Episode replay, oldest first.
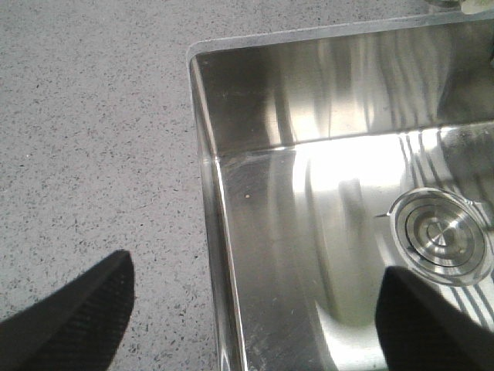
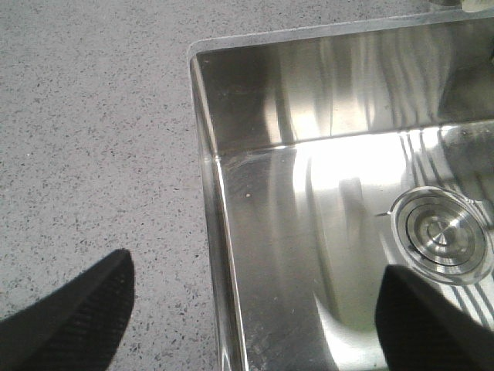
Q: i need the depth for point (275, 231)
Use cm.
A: 48.6cm.
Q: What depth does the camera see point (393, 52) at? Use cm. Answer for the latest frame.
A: 43.8cm.
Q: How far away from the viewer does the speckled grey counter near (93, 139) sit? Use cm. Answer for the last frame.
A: 32.3cm.
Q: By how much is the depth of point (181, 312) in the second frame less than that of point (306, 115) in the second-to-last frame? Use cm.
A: 25.9cm.
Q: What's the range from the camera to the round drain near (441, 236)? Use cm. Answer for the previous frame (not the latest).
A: 48.1cm.
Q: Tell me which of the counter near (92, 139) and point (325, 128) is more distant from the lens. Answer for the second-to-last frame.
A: Point (325, 128).
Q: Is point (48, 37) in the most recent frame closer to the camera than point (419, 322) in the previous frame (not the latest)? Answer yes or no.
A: No.
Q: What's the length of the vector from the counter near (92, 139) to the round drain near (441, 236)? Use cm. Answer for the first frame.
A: 42.8cm.
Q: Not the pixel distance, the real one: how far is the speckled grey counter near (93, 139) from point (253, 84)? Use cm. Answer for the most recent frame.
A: 20.8cm.
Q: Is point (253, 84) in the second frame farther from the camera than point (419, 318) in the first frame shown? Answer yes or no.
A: Yes.
